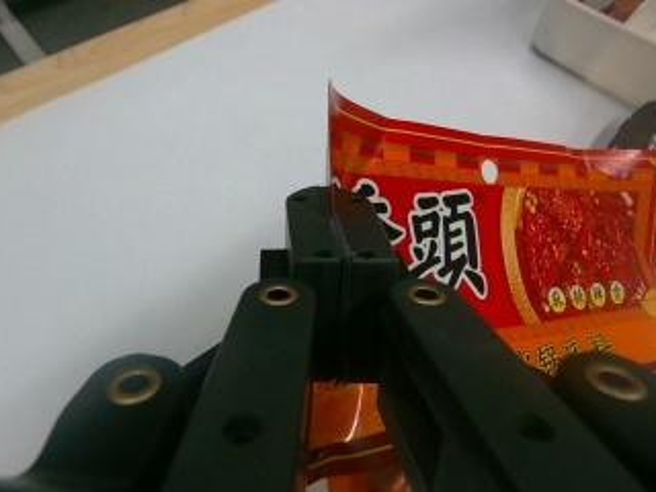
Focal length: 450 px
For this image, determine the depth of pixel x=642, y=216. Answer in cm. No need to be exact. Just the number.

17

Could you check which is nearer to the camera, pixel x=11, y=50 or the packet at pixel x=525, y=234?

packet at pixel x=525, y=234

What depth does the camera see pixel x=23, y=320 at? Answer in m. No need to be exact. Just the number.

0.21

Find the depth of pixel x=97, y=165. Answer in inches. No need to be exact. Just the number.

11

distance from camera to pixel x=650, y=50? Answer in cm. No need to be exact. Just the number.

32

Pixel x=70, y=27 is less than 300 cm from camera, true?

yes

